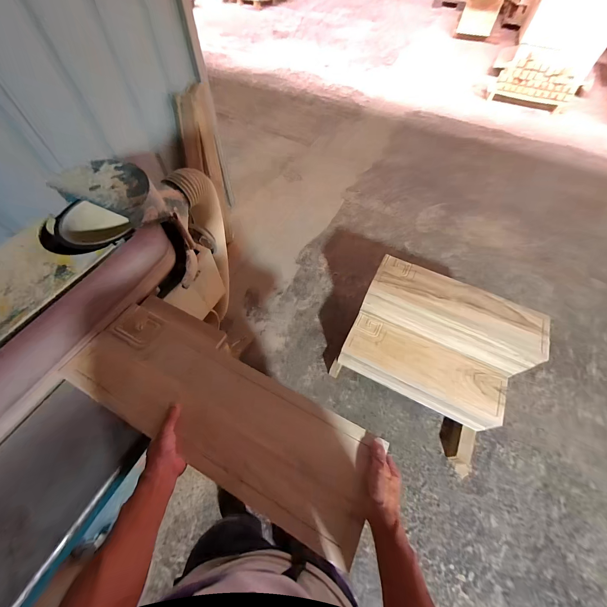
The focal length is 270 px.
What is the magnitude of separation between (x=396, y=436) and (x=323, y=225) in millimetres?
1530

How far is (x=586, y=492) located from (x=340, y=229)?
6.180 feet

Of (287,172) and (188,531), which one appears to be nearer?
(188,531)

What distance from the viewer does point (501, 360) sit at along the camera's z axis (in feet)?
3.593

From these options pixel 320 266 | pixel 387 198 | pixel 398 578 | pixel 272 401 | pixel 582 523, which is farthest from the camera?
pixel 387 198

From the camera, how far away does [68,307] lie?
569mm

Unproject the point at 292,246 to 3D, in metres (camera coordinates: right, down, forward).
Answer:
(-0.085, -0.443, 2.060)

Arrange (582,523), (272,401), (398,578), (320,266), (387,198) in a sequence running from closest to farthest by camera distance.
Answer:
(398,578)
(272,401)
(582,523)
(320,266)
(387,198)

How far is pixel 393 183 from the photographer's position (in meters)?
2.382

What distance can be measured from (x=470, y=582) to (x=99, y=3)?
2.628 m

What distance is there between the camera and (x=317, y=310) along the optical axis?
5.449ft

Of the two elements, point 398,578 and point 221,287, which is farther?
point 221,287

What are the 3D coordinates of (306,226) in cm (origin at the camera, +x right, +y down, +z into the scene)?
(2.4, -60.8, 211.2)

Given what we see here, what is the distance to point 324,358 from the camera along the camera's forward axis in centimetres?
150.0

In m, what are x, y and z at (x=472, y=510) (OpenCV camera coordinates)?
(0.697, 0.855, 1.102)

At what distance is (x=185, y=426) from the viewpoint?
54.9cm

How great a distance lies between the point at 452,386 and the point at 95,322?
1310mm

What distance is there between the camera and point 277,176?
93.68 inches

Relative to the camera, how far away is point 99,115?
120.3cm

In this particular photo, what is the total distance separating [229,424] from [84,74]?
1.515m

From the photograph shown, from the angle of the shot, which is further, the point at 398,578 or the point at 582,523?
the point at 582,523

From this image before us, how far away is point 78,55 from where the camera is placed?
3.486 feet

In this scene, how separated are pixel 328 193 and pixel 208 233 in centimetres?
154.5
